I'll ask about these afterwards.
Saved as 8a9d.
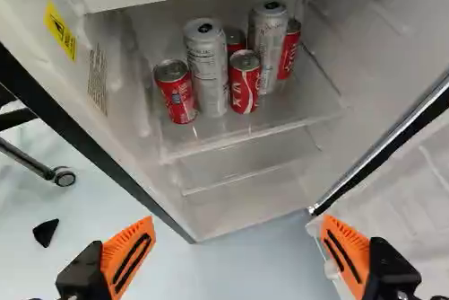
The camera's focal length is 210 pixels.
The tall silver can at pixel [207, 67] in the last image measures 5.8 cm across.
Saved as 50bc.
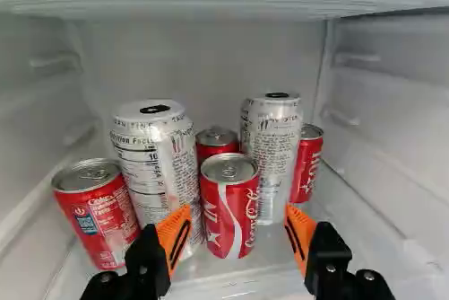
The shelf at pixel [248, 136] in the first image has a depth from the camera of 41.1 cm.
